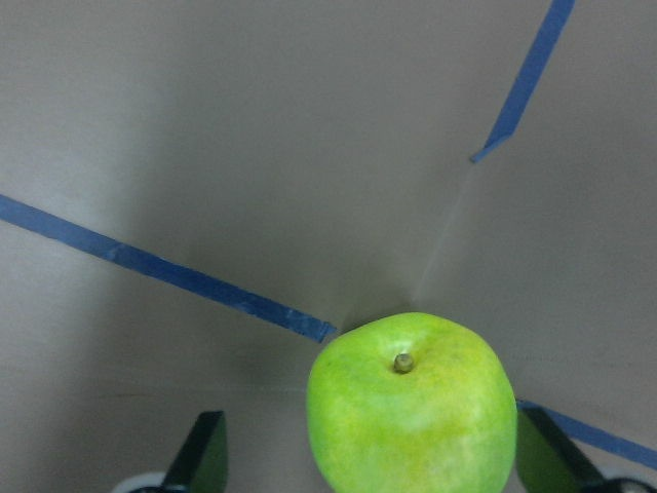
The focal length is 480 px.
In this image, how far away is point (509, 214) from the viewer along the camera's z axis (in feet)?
0.727

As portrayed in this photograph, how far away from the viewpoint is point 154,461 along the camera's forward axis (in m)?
0.225

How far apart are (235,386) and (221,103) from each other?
12.8 cm

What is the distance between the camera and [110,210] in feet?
0.674

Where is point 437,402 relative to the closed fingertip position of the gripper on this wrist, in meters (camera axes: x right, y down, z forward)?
(0.023, -0.007, -0.004)

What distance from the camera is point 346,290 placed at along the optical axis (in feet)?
0.722

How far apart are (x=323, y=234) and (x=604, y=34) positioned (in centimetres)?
15.5

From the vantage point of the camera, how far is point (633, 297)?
233 millimetres

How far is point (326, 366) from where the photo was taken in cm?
17.9

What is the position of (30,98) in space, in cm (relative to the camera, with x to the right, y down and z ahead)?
(-12.4, -6.2, 19.6)

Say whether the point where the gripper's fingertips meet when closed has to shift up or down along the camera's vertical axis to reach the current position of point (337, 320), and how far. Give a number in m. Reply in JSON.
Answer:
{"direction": "up", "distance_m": 0.024}

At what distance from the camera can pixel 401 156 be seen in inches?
8.38

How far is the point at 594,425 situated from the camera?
0.243m

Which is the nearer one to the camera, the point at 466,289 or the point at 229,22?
the point at 229,22

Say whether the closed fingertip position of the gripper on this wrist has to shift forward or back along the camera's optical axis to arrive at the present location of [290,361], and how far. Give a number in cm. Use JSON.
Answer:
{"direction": "forward", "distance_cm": 6.3}

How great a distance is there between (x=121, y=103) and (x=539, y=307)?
211 millimetres

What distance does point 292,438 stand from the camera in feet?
0.752

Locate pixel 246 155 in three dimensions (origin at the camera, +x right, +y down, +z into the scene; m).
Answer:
(-0.037, -0.040, 0.207)

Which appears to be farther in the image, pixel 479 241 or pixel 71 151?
pixel 479 241

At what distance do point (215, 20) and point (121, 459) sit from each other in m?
0.202

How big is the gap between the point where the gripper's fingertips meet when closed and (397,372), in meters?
0.020

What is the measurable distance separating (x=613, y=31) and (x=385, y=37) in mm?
104

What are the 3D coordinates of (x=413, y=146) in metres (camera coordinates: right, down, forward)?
(0.037, -0.046, 0.213)

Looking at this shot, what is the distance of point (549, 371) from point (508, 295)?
46mm

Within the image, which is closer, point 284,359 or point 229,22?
point 229,22
